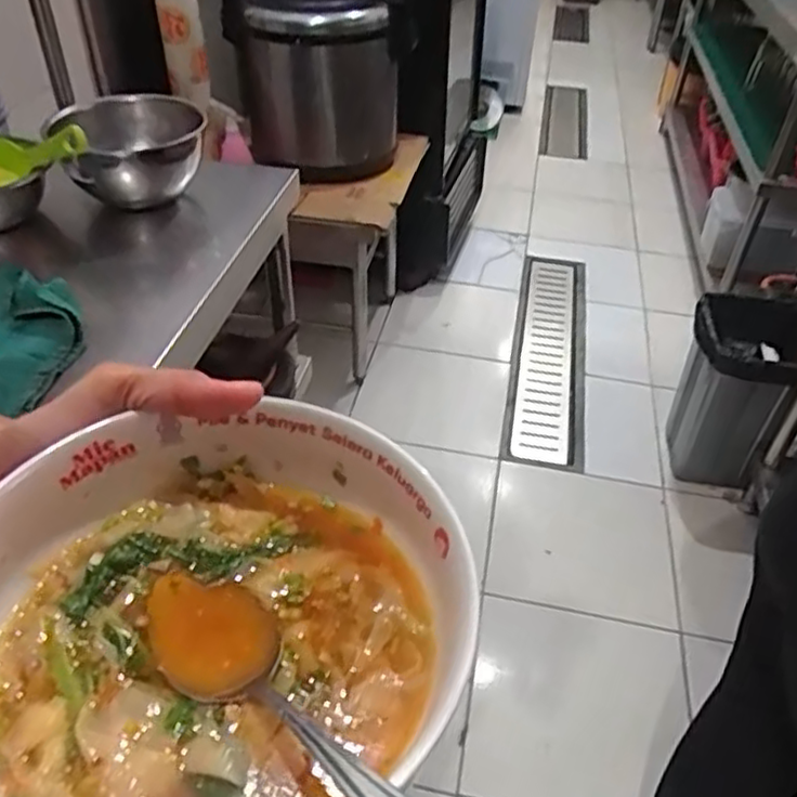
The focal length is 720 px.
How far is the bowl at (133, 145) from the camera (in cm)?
96.6
